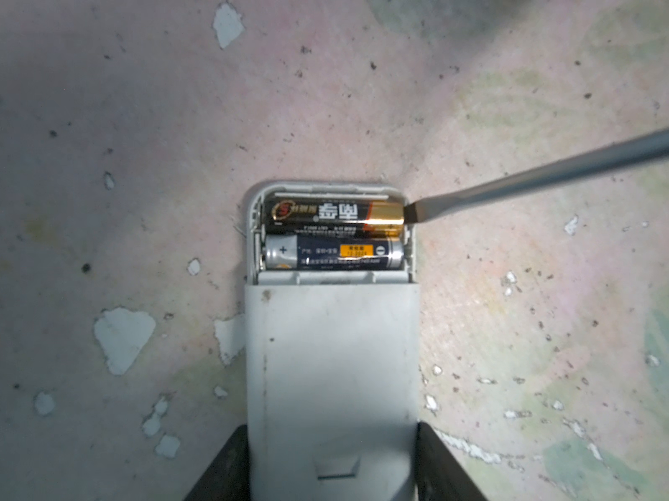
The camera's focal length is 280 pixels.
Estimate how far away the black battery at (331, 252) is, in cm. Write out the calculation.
Actual size: about 4.4 cm
Endpoints: (264, 252), (403, 253)
Size in pixels = sqrt((403 - 264)^2 + (253 - 252)^2) = 139 px
Distance = focal length * actual size / size in pixels = 280 * 4.4 / 139 = 8.9 cm
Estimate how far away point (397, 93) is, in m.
0.096
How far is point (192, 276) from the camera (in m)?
0.092
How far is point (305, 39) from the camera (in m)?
0.092
